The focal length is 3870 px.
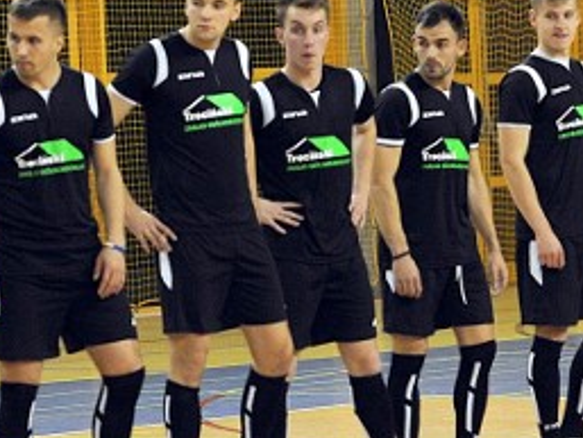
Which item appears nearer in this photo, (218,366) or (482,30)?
(218,366)

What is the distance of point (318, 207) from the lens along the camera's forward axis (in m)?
15.1

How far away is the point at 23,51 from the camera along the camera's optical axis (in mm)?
13786

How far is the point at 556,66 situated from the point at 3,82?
3.23 meters

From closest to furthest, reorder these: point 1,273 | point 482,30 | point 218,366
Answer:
point 1,273, point 218,366, point 482,30

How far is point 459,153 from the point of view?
15900mm

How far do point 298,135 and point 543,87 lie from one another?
5.26 feet

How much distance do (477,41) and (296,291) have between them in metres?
21.0

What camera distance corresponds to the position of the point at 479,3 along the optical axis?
3537cm

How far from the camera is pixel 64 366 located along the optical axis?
27124 mm

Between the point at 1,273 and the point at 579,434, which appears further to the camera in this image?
the point at 579,434

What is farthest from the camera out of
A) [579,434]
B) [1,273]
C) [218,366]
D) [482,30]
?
[482,30]

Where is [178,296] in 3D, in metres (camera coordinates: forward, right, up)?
(14.39, -0.42, -0.29)

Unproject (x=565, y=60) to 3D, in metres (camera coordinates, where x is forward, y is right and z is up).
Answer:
(16.44, 1.16, 0.67)

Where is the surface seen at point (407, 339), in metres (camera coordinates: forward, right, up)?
(15.81, 0.47, -0.49)

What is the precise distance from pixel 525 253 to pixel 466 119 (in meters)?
0.73

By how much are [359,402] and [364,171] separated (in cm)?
92

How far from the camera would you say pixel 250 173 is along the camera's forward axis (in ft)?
48.4

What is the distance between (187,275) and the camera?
14.3m

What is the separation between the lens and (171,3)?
1367 inches

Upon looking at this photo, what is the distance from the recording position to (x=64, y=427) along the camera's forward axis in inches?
821

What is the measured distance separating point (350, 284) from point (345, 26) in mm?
19962

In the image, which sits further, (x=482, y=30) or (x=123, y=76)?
(x=482, y=30)
